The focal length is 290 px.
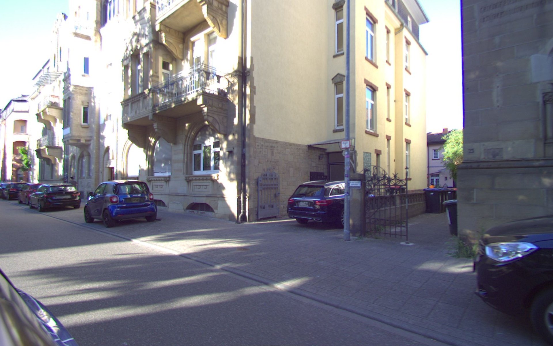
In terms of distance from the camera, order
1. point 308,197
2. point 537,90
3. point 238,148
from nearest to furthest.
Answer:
1. point 537,90
2. point 308,197
3. point 238,148

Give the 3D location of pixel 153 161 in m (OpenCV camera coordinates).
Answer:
(-6.19, -0.53, 14.98)

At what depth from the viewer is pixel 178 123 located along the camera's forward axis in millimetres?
12911

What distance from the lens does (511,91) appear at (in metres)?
5.36

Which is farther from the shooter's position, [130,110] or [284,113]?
[130,110]

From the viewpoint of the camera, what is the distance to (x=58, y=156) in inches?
1025

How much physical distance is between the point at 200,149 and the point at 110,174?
10274 millimetres

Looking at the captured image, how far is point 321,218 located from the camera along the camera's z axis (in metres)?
8.49

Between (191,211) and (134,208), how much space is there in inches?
113

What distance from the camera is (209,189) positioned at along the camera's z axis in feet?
37.3

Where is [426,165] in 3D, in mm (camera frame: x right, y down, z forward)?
(12354, -543, 22969)

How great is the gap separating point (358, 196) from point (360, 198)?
61 millimetres

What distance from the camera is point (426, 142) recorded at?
2305 cm

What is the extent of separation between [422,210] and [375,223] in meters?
5.06

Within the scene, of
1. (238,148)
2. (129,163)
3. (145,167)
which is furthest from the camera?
(129,163)

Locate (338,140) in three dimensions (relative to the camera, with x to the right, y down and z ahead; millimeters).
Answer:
(3228, -1472, 14024)

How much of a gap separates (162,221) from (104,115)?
1320 cm

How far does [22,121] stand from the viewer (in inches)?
1913

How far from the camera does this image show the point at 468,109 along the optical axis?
7031 mm

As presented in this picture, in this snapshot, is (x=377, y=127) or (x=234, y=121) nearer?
(x=234, y=121)

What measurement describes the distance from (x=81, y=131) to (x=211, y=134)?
14339 mm

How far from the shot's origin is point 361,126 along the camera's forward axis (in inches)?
547

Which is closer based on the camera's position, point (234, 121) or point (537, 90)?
point (537, 90)
